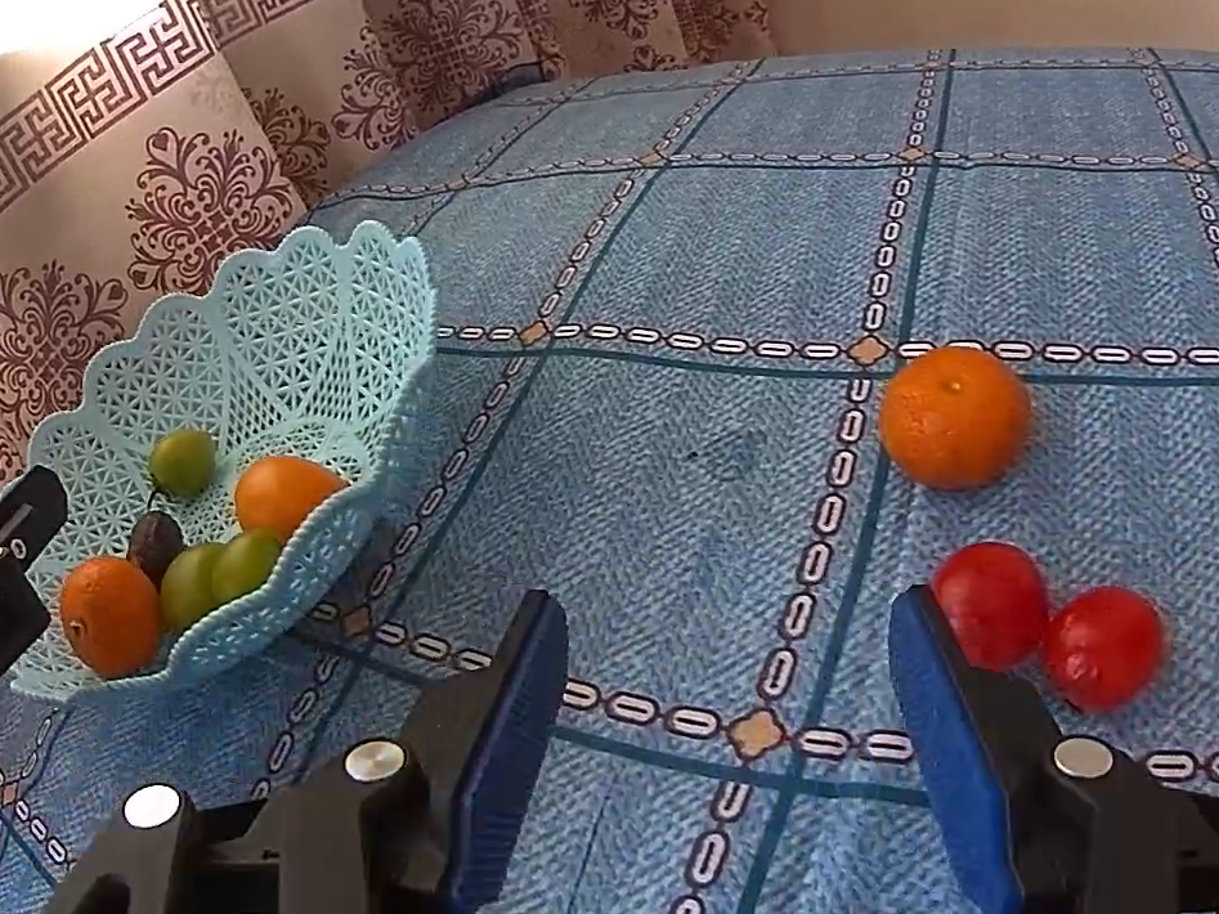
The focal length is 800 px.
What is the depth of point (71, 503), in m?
0.245
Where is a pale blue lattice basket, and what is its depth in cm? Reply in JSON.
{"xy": [300, 353], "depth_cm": 30.4}
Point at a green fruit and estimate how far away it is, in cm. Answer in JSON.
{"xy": [187, 457], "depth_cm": 26.4}
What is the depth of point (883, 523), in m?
0.206
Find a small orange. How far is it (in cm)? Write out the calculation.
Position in the image: (951, 422)
Edge pixels: (879, 418), (1029, 418)
Size in pixels = 1029 − 879 = 150 px
Physical size ≈ 3.9 cm
Distance = focal length × physical size / size in pixels = 800 × 3.9 / 150 = 20.8 cm
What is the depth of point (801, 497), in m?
0.220
